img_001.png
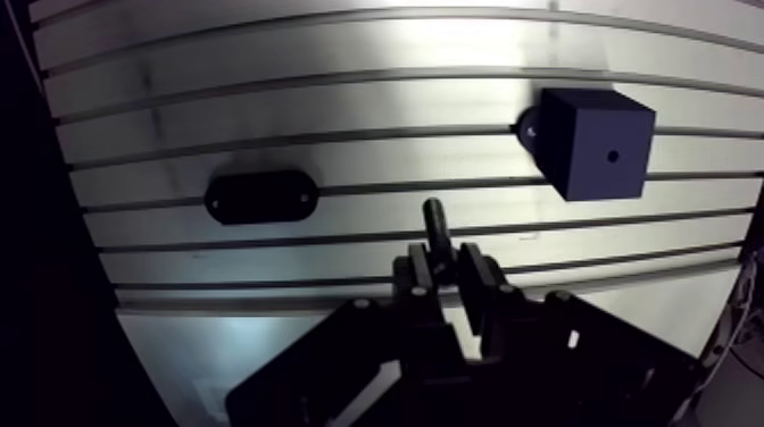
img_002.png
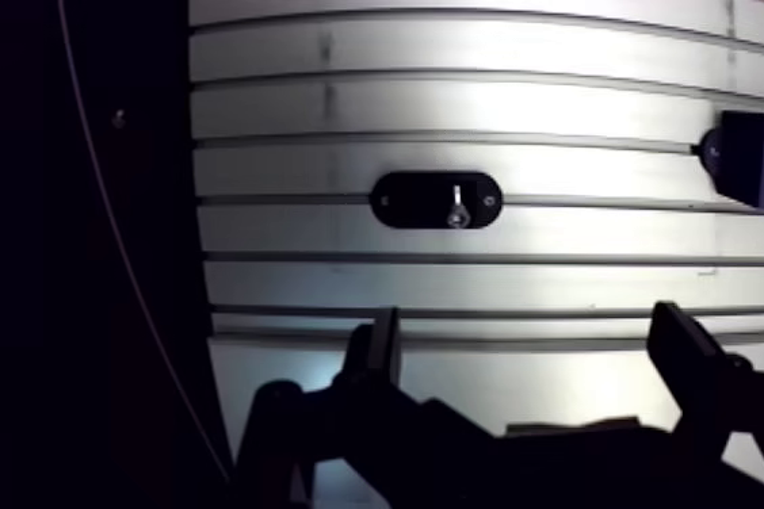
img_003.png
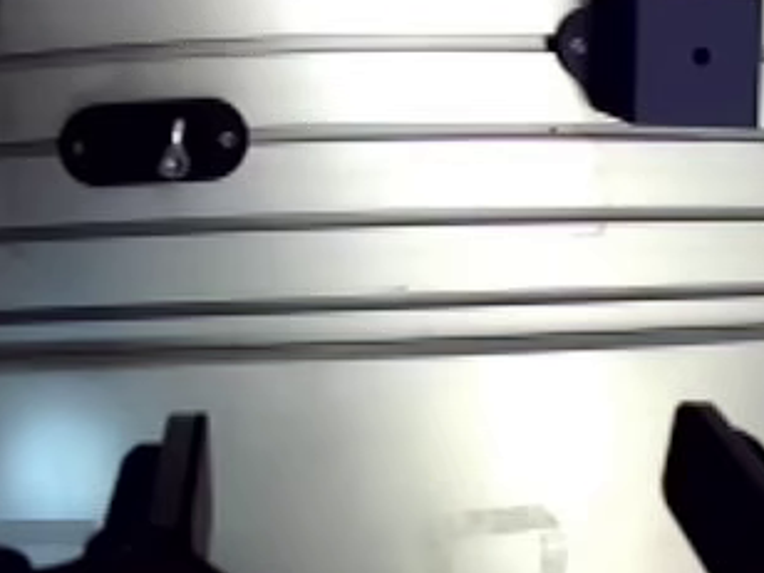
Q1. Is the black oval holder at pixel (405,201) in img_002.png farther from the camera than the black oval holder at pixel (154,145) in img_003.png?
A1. Nope.

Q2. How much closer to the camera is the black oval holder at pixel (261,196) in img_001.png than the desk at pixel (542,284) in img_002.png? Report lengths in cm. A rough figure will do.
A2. 7

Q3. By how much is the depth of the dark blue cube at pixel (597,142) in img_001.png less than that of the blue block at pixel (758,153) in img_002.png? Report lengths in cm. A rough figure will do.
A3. 5

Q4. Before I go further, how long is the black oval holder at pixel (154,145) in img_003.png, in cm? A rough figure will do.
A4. 10

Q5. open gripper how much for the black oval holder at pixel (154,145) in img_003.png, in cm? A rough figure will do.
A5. 5

